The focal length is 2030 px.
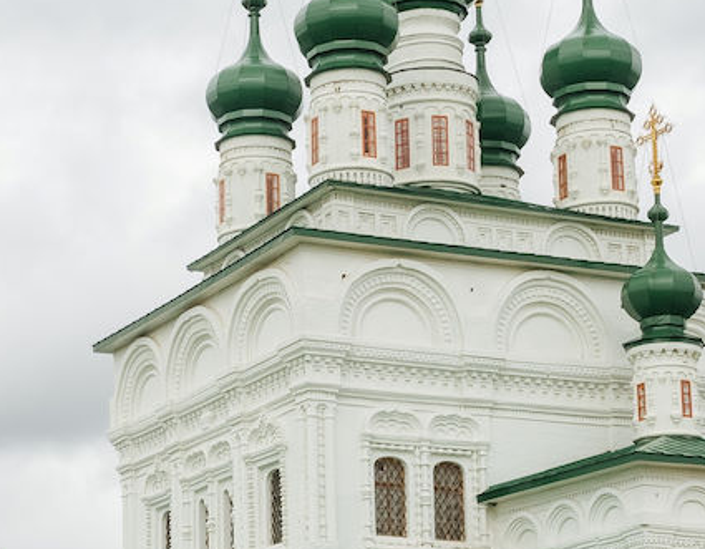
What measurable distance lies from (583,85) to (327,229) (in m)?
7.08

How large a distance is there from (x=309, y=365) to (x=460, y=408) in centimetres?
238

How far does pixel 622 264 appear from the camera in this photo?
2946cm

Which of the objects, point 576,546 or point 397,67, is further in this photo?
point 397,67

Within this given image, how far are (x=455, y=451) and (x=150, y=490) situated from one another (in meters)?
5.69

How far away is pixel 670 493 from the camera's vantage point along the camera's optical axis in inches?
999

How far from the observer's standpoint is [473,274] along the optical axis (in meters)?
28.0

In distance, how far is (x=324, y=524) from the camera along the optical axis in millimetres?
26042

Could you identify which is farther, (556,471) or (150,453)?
(150,453)

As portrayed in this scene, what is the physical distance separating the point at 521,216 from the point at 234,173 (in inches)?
189

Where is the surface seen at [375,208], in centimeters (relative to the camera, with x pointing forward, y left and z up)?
(2810, -32, 92)

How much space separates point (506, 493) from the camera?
27.0 meters

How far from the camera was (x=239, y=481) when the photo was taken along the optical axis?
2793cm

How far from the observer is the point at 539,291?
28598 mm

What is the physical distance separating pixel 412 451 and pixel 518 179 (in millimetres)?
8448

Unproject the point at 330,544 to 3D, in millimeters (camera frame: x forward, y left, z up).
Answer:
(25997, 276, -3461)

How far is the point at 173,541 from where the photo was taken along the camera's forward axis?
29.9 m

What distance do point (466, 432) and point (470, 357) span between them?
1.01m

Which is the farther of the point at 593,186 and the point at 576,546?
the point at 593,186

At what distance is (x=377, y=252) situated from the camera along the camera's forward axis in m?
27.2

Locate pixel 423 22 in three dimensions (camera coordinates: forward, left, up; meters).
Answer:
(31.31, -1.09, 3.87)
